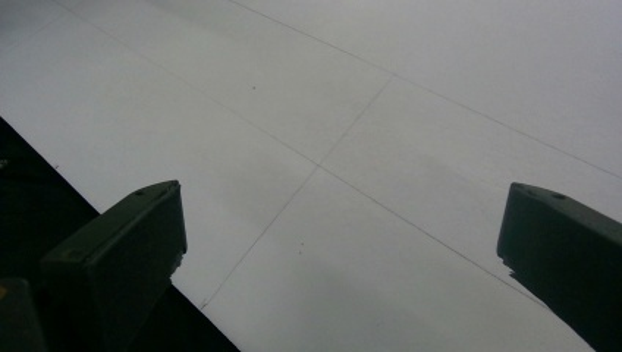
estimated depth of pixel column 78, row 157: 23.0 centimeters
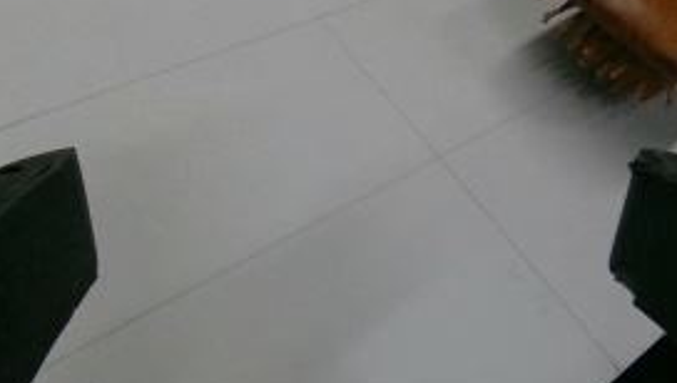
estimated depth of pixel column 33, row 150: 19.9 centimeters
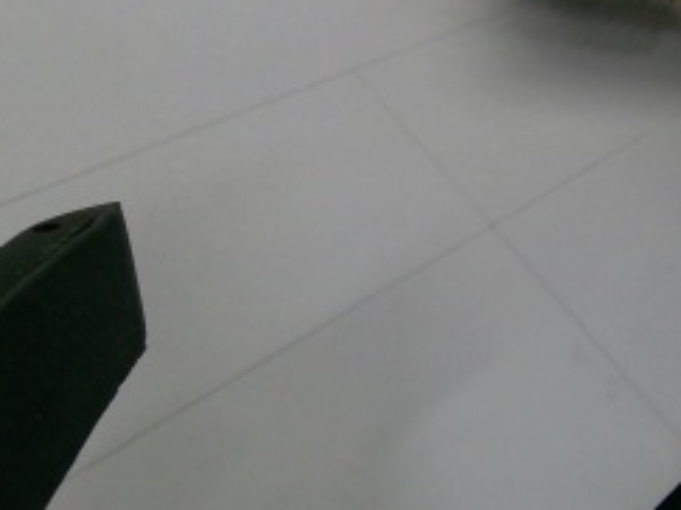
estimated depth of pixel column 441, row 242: 22.1 centimeters
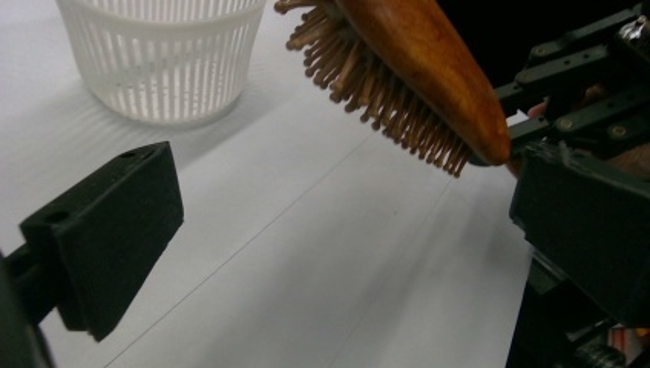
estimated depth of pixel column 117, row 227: 6.4 centimeters
